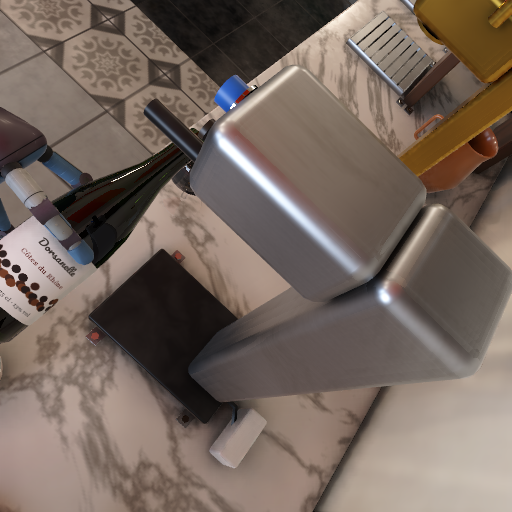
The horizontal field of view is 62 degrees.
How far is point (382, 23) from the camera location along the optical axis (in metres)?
1.01

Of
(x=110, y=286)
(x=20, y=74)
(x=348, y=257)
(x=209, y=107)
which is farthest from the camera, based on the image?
(x=209, y=107)

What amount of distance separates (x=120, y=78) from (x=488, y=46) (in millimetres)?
1626

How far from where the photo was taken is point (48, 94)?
5.307 ft

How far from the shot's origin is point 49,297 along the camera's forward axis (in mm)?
406

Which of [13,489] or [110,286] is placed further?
[110,286]

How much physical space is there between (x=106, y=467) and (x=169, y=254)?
0.927 ft

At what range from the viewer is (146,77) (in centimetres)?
180.8

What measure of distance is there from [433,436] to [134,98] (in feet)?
5.49

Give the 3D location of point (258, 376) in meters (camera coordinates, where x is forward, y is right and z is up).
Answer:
(0.389, 0.002, -0.110)

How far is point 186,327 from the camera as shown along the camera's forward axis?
0.59 metres

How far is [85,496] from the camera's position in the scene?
1.622 feet

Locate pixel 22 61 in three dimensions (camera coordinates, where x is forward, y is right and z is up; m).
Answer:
(1.623, -0.892, 0.743)

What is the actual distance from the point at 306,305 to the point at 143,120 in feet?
5.38

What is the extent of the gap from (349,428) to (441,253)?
0.50m

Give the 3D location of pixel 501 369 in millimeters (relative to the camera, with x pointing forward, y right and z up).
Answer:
(510, 295, -136)

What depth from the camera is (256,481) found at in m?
0.57

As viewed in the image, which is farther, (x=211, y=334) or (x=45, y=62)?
(x=45, y=62)

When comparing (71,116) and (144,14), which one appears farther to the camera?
(144,14)

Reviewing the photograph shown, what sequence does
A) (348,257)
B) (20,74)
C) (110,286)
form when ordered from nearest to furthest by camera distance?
(348,257) < (110,286) < (20,74)

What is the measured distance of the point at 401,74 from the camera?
95.8 centimetres

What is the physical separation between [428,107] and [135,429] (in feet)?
2.96

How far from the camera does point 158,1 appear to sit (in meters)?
1.97
